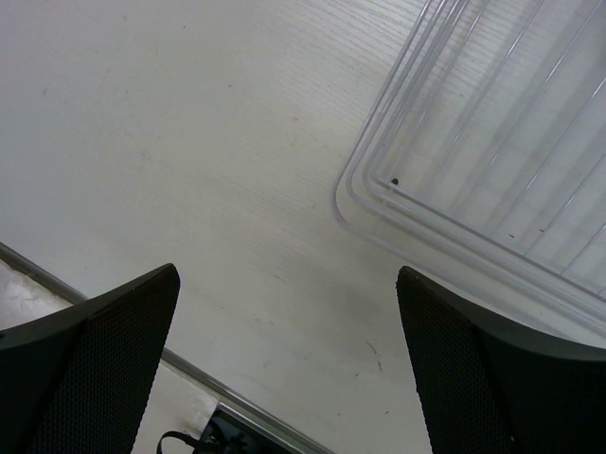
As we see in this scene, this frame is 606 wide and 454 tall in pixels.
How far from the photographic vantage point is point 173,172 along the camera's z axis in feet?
1.187

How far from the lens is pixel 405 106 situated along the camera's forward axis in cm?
29.3

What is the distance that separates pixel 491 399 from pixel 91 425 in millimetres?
92

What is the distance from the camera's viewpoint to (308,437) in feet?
1.357

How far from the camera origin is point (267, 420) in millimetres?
422

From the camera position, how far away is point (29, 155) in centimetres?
40.2

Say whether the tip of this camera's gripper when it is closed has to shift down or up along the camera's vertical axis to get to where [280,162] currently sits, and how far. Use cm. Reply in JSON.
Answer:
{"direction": "up", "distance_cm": 7.9}

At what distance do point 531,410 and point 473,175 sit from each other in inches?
10.32

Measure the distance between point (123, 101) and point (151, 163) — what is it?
6.3cm

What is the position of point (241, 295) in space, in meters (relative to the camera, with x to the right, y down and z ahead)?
(-0.063, 0.065, 0.382)

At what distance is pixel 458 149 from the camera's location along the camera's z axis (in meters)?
0.291

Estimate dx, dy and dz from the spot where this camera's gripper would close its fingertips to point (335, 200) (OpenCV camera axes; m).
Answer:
(0.035, -0.045, 0.179)

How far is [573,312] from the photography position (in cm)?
30.3

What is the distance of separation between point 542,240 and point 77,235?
0.464 m

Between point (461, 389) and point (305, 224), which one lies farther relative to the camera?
point (305, 224)

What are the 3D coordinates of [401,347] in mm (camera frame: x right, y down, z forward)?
(94, 110, 352)

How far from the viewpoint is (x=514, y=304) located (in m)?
0.314

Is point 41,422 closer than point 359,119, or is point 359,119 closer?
point 41,422

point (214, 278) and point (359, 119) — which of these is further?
point (214, 278)

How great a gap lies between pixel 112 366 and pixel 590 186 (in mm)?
328

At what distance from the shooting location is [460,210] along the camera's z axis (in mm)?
304

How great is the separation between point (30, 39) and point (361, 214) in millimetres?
365

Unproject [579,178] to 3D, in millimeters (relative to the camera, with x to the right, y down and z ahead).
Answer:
(207, -41, 276)

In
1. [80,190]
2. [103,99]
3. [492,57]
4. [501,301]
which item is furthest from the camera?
[80,190]

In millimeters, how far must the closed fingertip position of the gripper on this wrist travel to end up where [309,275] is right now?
208

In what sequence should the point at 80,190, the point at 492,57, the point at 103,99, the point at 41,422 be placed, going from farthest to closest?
1. the point at 80,190
2. the point at 103,99
3. the point at 492,57
4. the point at 41,422

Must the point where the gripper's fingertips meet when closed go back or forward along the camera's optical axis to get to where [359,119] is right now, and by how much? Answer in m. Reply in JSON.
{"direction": "forward", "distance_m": 0.155}
